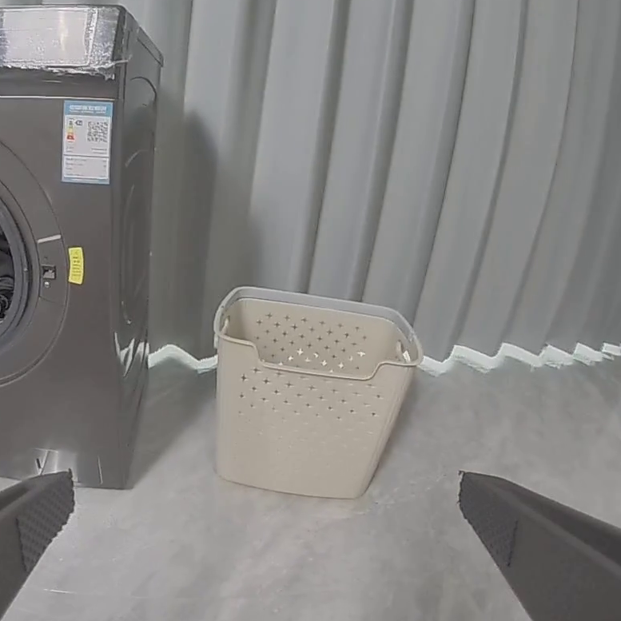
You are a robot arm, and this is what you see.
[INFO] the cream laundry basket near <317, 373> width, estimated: 329 millimetres.
